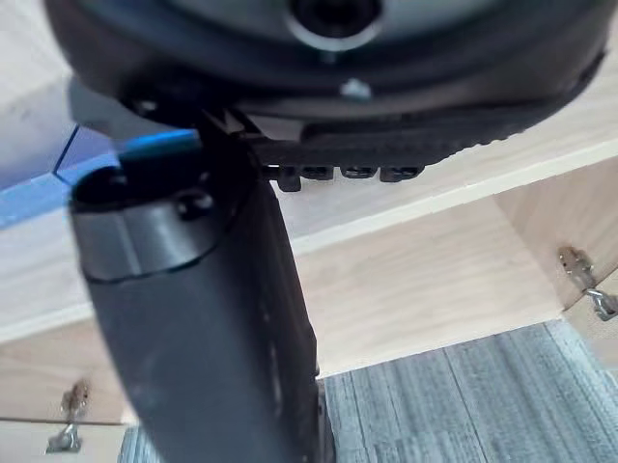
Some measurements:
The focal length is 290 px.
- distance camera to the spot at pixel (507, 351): 51 cm
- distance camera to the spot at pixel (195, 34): 4 cm
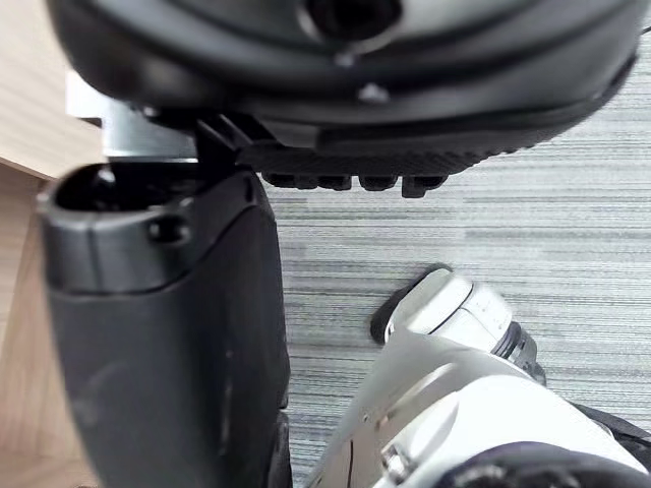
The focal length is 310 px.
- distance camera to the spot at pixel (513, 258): 56 cm
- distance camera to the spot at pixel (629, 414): 50 cm
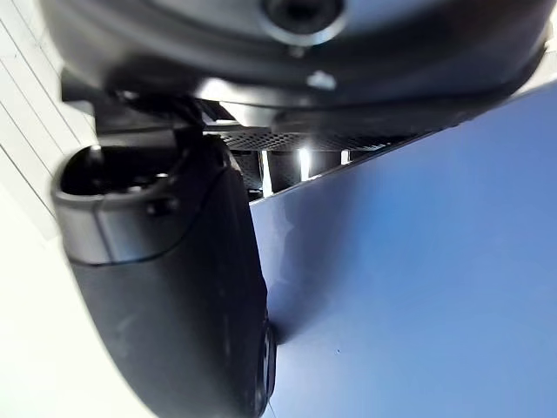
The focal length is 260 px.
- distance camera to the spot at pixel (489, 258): 6 cm
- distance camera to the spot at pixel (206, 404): 5 cm
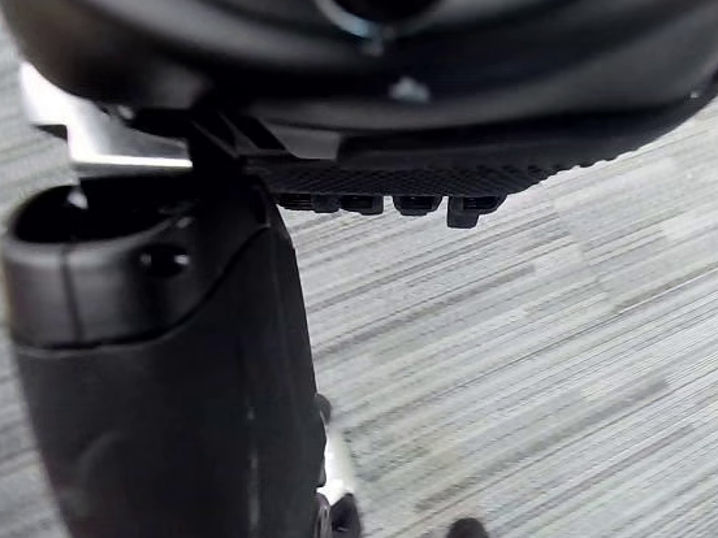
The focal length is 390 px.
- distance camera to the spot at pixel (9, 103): 73 cm
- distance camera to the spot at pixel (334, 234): 65 cm
